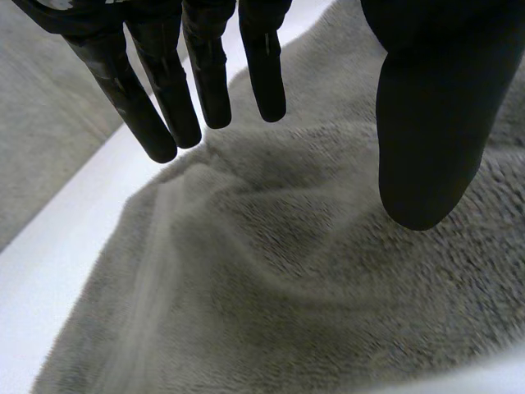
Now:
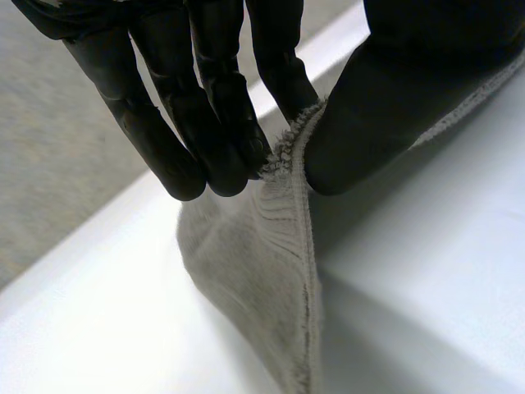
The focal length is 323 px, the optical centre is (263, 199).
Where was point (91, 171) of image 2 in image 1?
out of view
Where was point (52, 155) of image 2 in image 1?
out of view
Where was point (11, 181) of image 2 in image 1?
out of view
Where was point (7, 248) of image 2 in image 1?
out of view
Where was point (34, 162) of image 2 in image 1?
out of view
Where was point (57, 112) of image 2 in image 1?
out of view
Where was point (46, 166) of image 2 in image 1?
out of view
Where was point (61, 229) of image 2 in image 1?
out of view
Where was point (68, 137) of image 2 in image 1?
out of view
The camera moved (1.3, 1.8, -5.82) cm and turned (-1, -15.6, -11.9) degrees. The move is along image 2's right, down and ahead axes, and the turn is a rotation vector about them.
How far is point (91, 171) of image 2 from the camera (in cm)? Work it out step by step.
In image 1: out of view, so can't triangulate
Depth by eye ≈ 58.4 cm
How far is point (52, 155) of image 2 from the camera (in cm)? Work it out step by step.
In image 1: out of view, so can't triangulate
Depth by eye ≈ 54.6 cm
